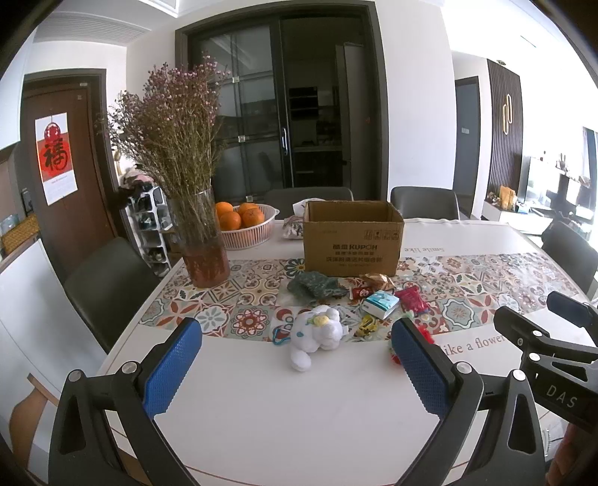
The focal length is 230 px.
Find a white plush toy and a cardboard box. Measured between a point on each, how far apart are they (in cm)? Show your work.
White plush toy: at (318, 328), depth ≈ 36.5 cm
Cardboard box: at (350, 238), depth ≈ 50.7 cm
Difference in the image plane ≈ 17.8 cm
Depth difference = 50.7 − 36.5 = 14.2 cm
Total distance = √(difference in the image plane² + depth difference²) = √(17.8² + 14.2²) = 22.8 cm
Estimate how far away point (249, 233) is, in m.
0.712
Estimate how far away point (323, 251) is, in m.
0.535
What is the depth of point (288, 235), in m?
0.745
